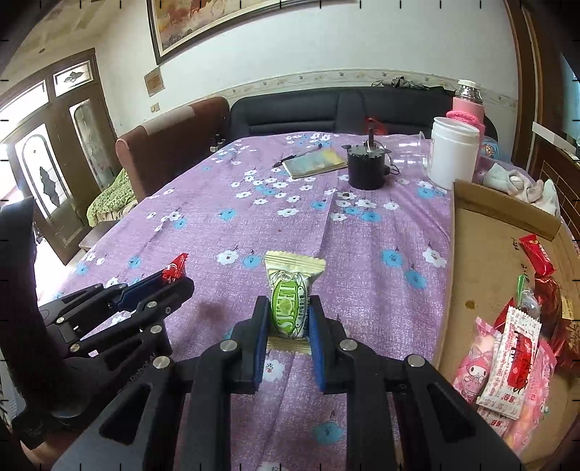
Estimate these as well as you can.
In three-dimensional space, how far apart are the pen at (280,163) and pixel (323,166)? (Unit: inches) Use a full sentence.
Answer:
The distance separating the pen at (280,163) and pixel (323,166) is roughly 4 inches.
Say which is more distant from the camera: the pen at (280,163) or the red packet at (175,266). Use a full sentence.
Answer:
Looking at the pen at (280,163) and the red packet at (175,266), the one further back is the pen.
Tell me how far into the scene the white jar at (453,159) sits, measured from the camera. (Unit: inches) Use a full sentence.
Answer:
Relative to the camera, the white jar at (453,159) sits at a depth of 10 inches.
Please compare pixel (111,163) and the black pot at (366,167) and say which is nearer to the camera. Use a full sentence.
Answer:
Weighing pixel (111,163) against the black pot at (366,167) for camera distance, the nearer is the black pot at (366,167).
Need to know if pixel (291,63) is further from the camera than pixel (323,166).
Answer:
yes
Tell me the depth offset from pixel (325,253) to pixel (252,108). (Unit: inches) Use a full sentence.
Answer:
How much farther pixel (252,108) is than pixel (325,253) from the camera: 45 inches.
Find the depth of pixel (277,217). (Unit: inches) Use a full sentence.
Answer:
Along the camera's viewing axis, pixel (277,217) is 11 inches out.
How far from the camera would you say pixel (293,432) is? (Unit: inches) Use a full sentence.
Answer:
The range from the camera to pixel (293,432) is 4 inches.
